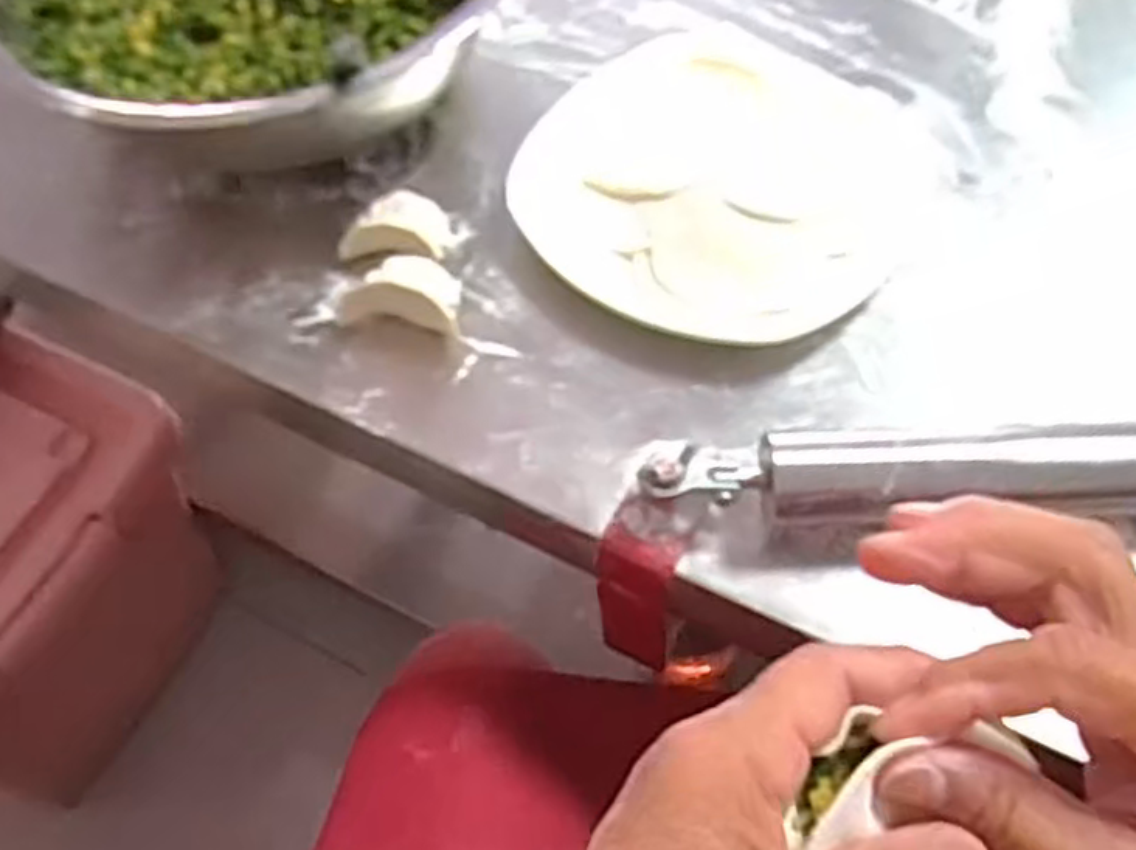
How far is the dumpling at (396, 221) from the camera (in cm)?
48.9
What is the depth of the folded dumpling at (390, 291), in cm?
47.0
